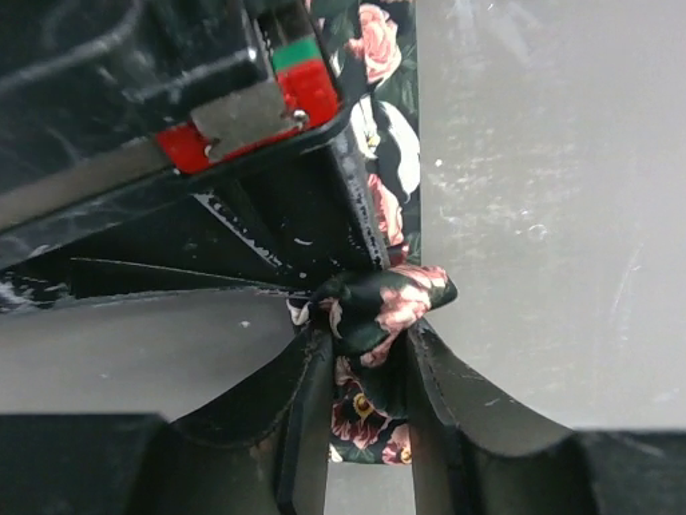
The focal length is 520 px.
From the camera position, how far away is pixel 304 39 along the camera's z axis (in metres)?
0.055

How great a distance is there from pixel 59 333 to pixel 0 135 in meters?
0.118

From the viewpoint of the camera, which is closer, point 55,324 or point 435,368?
point 435,368

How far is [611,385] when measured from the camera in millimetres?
167

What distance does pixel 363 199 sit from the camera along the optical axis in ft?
0.327

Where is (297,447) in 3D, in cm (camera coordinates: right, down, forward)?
(-0.7, 2.9, 7.9)

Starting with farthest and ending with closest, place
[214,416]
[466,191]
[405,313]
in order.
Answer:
1. [466,191]
2. [405,313]
3. [214,416]

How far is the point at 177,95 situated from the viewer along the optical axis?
5.0cm

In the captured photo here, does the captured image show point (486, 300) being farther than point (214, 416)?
Yes

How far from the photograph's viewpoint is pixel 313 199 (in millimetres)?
103

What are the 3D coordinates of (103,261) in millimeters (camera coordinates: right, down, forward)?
(-45, 1, 100)

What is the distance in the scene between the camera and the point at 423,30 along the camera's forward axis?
13.9 centimetres

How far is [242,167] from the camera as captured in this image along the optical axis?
65 millimetres

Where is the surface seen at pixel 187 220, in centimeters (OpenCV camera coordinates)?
(-2.9, -0.7, 9.8)

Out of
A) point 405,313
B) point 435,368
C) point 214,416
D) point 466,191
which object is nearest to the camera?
point 214,416

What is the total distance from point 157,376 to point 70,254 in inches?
2.77

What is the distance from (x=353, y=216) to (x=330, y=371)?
0.155 ft

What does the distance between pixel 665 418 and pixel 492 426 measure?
5.35 inches

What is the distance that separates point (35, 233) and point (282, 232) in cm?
5.1

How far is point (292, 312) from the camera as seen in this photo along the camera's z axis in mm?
147

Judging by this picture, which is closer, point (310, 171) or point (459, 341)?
point (310, 171)

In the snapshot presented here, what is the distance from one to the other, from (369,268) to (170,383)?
7.3 cm

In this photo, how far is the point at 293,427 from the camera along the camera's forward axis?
7.9 centimetres
